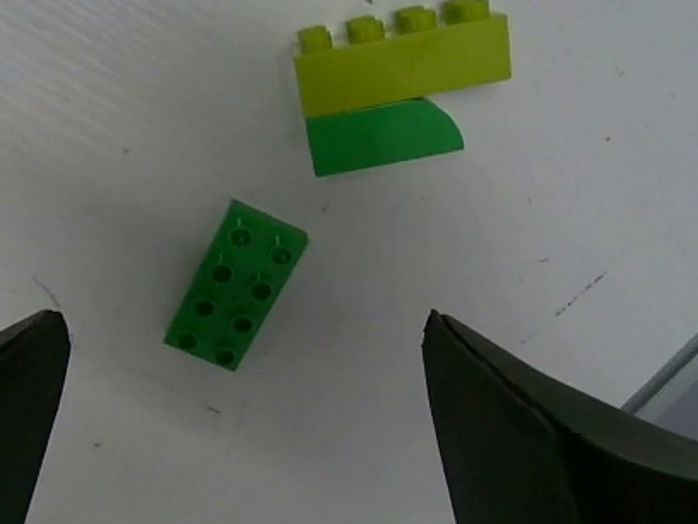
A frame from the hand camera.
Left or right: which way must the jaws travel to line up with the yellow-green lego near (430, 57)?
right
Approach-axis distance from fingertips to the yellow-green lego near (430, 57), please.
0.089 m
